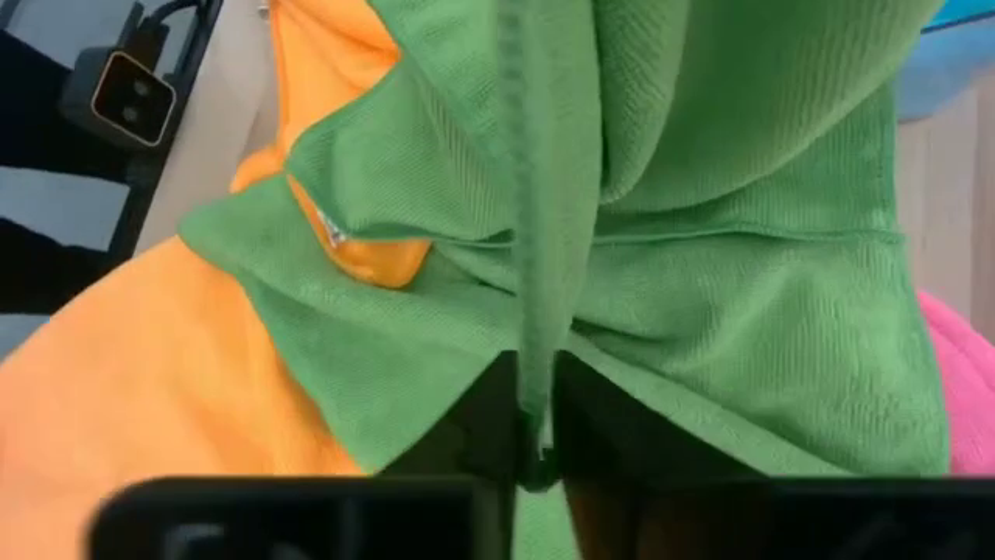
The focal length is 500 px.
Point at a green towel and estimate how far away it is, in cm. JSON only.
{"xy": [627, 148], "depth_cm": 12.7}
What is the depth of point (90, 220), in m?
0.326
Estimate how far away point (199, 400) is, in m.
0.271
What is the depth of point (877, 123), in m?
0.184
